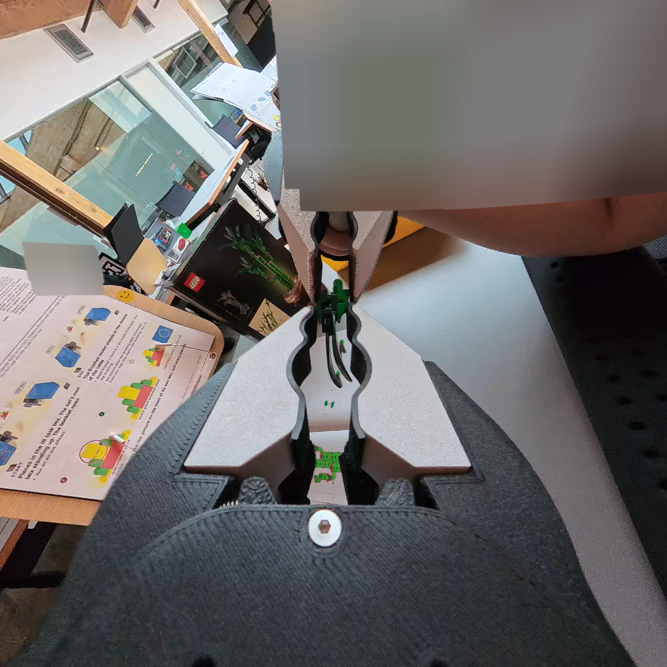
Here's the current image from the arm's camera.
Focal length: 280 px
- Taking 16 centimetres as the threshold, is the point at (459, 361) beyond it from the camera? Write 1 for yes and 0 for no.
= 1
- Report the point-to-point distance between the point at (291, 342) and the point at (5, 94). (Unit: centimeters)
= 583.8
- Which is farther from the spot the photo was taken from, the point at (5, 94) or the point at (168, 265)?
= point at (5, 94)
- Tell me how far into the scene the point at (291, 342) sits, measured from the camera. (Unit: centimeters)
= 10.5
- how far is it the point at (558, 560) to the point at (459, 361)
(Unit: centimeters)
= 34.6
